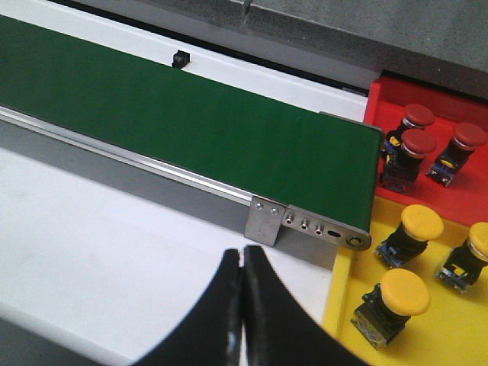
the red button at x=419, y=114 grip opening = 3.3 cm
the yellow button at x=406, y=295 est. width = 3.5 cm
